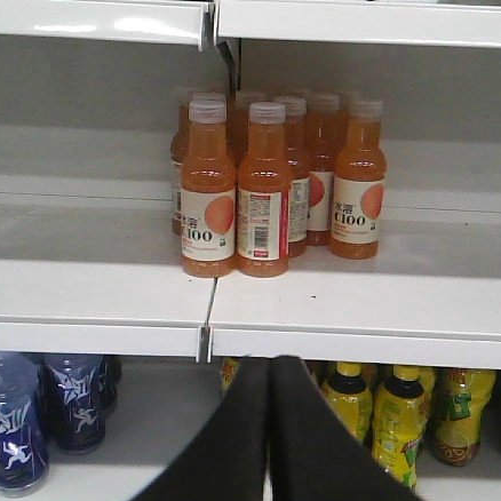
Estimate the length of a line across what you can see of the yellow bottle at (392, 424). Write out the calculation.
Actual size: about 6.0 cm
Edge pixels: (373, 423), (423, 428)
Size in the image = sqrt((423 - 373)^2 + (428 - 423)^2) = 50 px
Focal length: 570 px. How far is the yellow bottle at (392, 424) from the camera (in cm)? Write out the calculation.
Distance = focal length * actual size / size in the image = 570 * 6.0 / 50 = 68.4 cm
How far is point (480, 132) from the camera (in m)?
0.82
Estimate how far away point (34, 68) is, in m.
0.80
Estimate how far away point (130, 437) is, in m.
0.84
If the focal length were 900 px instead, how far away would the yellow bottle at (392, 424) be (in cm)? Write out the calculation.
Distance = focal length * actual size / size in the image = 900 * 6.0 / 50 = 108.0 cm
